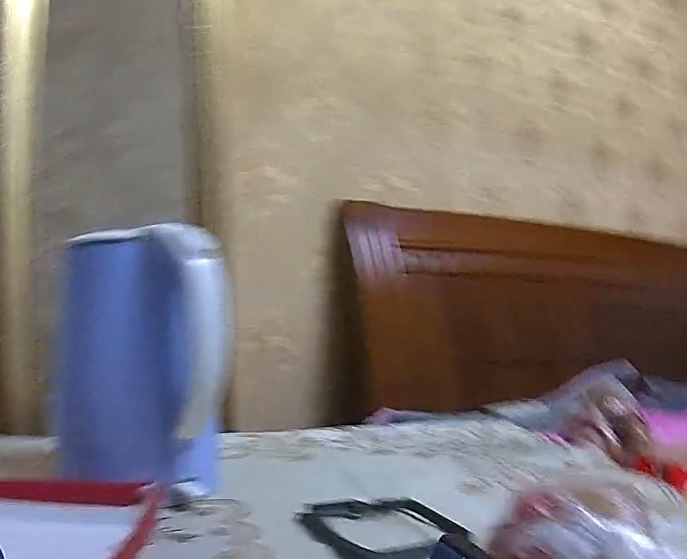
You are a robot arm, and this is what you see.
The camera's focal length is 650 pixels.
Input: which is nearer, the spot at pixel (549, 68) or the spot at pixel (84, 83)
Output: It's the spot at pixel (84, 83).
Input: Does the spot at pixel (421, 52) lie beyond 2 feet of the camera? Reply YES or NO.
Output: YES.
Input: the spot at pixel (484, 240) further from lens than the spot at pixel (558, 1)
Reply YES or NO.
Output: NO.
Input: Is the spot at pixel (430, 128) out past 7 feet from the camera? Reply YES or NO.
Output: NO.
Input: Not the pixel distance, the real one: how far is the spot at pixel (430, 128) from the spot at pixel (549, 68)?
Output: Roughly 1.5 feet in a straight line.
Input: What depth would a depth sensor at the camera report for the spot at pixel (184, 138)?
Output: The camera is 3.7 feet from the spot at pixel (184, 138).
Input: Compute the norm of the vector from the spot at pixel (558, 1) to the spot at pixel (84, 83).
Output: approx 4.3 feet
